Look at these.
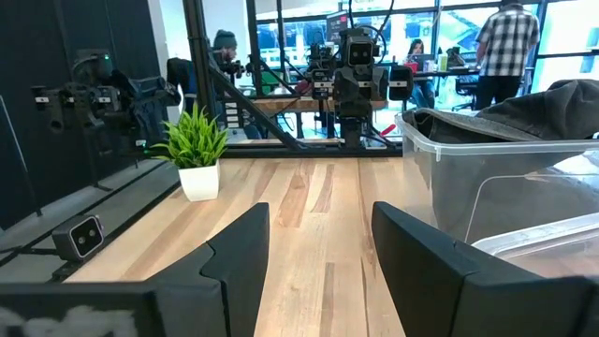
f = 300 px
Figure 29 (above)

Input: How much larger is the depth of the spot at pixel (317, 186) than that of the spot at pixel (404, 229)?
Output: roughly 0.531 m
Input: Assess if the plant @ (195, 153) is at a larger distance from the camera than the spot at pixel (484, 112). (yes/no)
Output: yes
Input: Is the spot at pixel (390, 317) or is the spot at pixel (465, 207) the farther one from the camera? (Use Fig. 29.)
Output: the spot at pixel (465, 207)
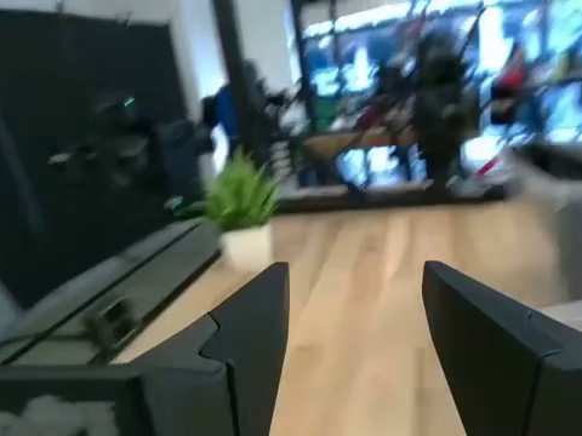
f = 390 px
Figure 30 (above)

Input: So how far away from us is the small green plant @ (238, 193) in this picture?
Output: roughly 0.565 m
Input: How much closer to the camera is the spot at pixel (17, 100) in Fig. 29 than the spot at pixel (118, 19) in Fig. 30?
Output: 0.964 m
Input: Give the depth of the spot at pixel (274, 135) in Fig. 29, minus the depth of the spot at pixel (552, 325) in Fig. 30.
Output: 0.744 m
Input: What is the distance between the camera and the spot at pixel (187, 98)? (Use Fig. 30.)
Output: roughly 3.989 m
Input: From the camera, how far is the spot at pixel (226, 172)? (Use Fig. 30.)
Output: roughly 0.581 m
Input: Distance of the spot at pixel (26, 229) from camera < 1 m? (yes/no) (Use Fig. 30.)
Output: no
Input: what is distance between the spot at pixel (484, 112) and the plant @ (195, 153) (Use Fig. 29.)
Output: roughly 0.449 m
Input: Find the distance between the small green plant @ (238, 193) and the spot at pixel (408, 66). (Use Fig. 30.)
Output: roughly 0.322 m
